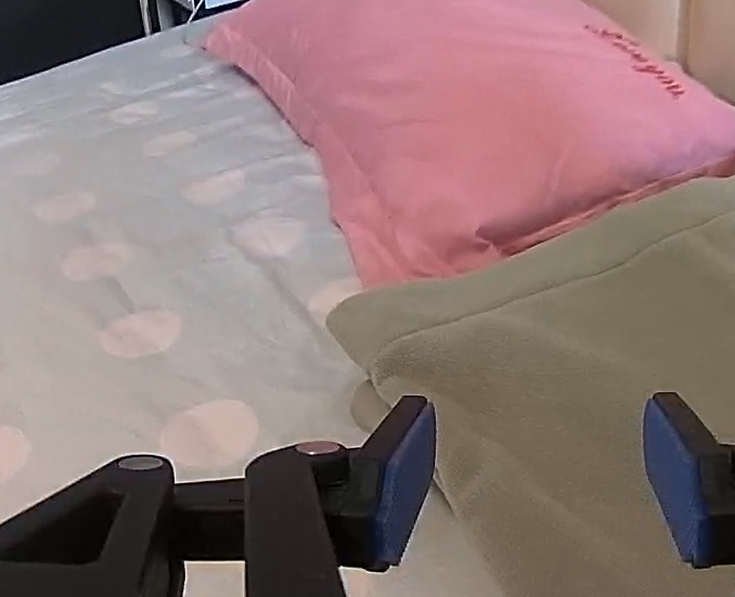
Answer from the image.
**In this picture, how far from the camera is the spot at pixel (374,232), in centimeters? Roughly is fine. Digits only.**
76

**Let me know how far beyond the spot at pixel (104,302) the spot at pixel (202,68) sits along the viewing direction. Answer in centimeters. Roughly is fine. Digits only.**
51

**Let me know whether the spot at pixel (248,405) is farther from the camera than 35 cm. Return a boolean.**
true

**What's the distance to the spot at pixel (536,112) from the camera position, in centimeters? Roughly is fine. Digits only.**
73

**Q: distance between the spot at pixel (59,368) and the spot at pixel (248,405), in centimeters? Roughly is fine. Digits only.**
19

